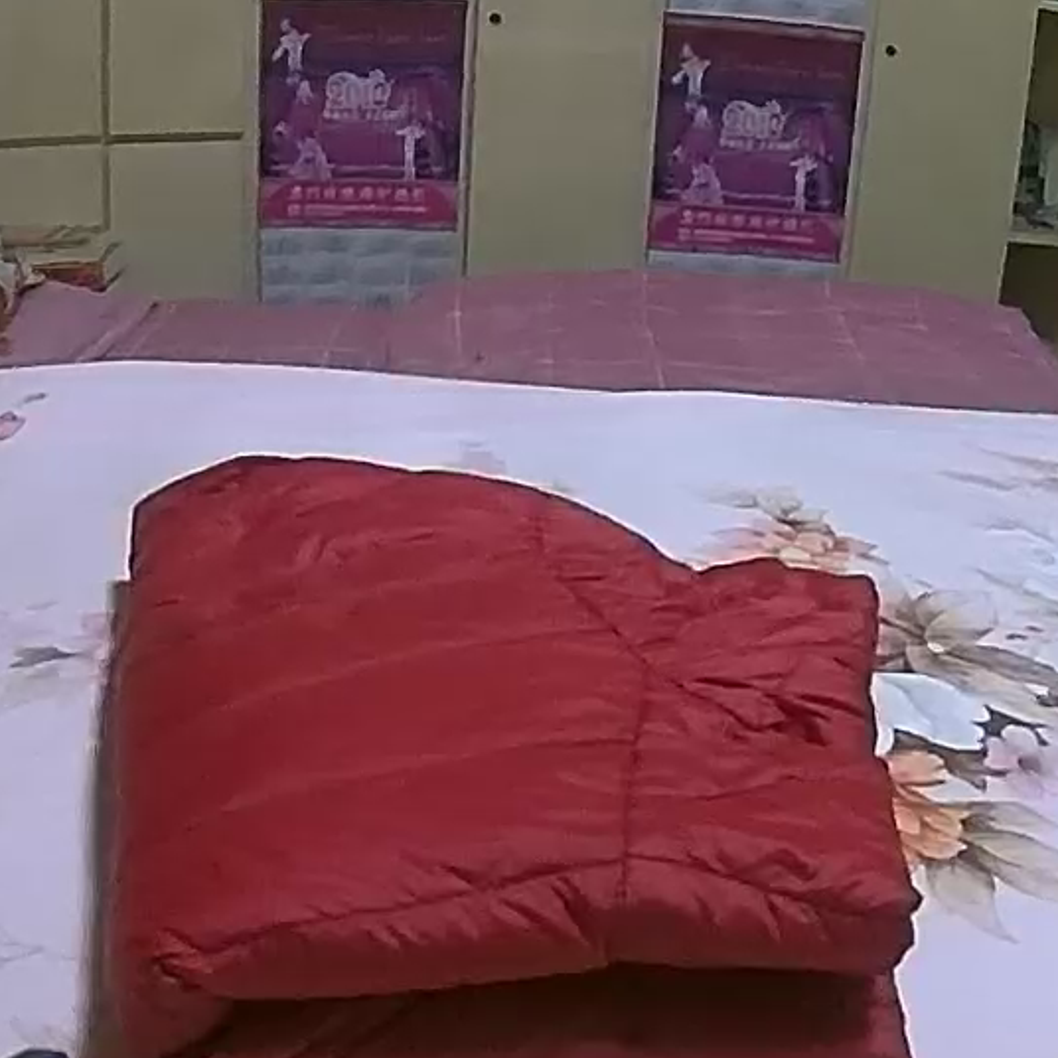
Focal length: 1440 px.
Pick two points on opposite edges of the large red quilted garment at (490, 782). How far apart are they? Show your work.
Physical span ≈ 22.9 cm
Opposite edges: (108, 778), (889, 788)
Span in the image = sqrt((889 - 108)^2 + (788 - 778)^2) = 781 px
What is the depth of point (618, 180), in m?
2.678
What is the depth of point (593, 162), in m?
2.660
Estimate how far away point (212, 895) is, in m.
0.348
